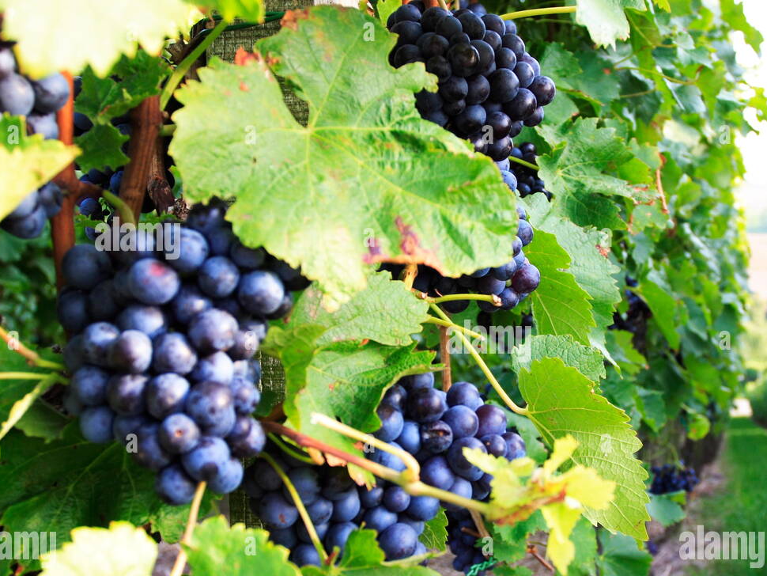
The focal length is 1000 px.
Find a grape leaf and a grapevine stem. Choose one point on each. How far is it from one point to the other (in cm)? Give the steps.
Grape leaf: pixel (338, 157), depth ≈ 45.9 cm
Grapevine stem: pixel (378, 469), depth ≈ 42.8 cm
Gap across the image ≈ 14.2 cm
Depth gap = 45.9 − 42.8 = 3.1 cm
Distance = √(gap across the image² + depth gap²) = √(14.2² + 3.1²) = 14.5 cm
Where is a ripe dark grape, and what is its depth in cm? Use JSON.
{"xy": [173, 349], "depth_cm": 40.3}
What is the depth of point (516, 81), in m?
0.57
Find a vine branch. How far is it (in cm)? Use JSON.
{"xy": [186, 540], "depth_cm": 41.8}
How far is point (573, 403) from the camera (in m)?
0.55
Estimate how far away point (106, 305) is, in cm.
41.1
